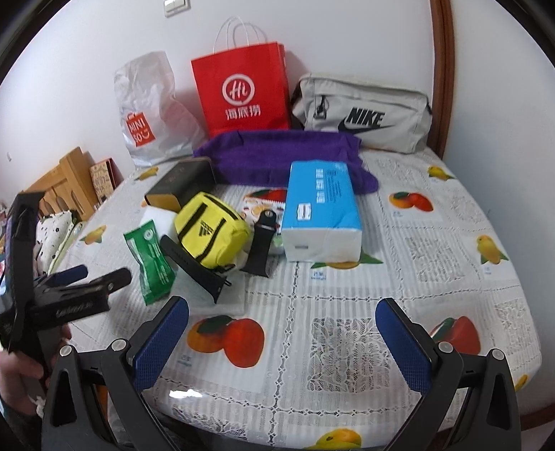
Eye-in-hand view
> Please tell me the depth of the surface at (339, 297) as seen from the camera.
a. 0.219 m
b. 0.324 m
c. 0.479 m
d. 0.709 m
a
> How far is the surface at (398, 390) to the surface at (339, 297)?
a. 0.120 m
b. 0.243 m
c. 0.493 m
a
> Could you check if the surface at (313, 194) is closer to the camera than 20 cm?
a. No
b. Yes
a
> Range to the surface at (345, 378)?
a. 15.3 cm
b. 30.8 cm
a
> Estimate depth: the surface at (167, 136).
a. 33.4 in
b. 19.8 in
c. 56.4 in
b
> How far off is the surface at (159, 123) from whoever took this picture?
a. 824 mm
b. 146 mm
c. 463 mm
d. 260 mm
c
